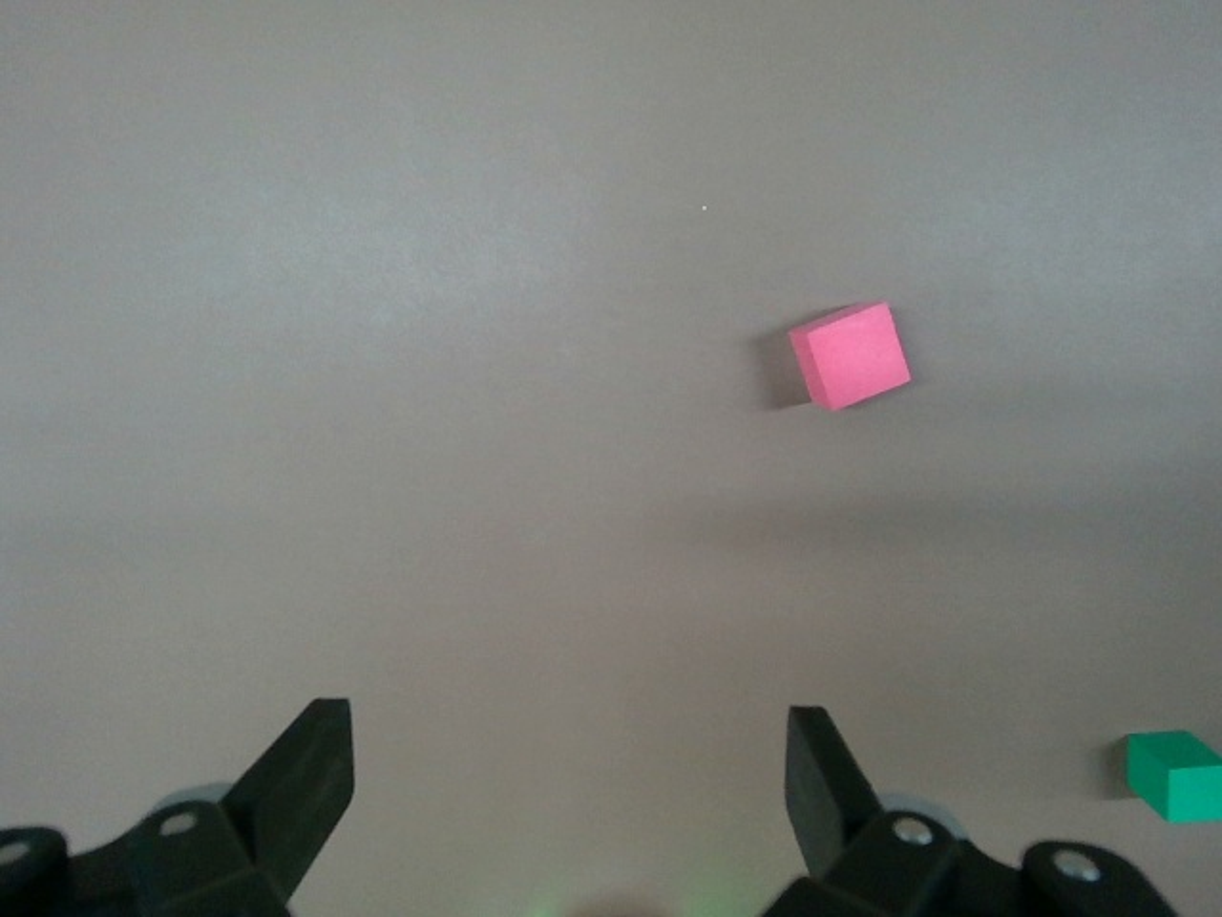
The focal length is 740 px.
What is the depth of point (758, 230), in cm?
55.9
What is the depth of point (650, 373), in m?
0.582
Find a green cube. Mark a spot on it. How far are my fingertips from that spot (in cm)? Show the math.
Where the fingertips would meet: at (570, 746), depth ~ 16.4 cm
Green cube: at (1173, 765), depth ~ 59.5 cm
Ahead = object depth - fingertip depth = 59.5 - 16.4 = 43.1 cm
Right of the fingertips ~ 46.1 cm
Down from the fingertips ~ 17.9 cm
Distance = sqrt(ahead**2 + right**2 + down**2) = sqrt(43.1**2 + 46.1**2 + 17.9**2) = 65.6 cm
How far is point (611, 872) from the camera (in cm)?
67.1
